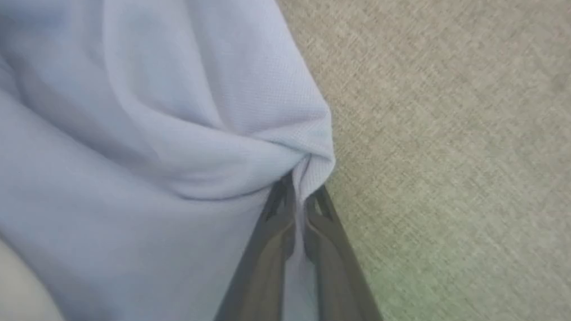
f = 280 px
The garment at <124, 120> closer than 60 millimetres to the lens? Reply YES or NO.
NO
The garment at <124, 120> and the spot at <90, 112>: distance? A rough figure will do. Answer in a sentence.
The spot at <90, 112> lies at a distance from the garment at <124, 120> of about 13 millimetres.
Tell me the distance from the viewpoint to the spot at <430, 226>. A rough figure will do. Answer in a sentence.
In this image, the depth of the spot at <430, 226> is roughly 93 millimetres.
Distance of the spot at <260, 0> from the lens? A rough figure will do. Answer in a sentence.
The spot at <260, 0> sits 90 millimetres from the camera.
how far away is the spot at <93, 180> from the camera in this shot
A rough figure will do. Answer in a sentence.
The depth of the spot at <93, 180> is 91 millimetres.
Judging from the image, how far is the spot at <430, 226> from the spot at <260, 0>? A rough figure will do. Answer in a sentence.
In the real scene, the spot at <430, 226> and the spot at <260, 0> are separated by 95 millimetres, point to point.
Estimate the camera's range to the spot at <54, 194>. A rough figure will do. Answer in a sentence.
The distance between the lens and the spot at <54, 194> is 90 millimetres.
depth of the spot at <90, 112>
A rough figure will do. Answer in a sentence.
The spot at <90, 112> lies at roughly 92 millimetres from the camera.
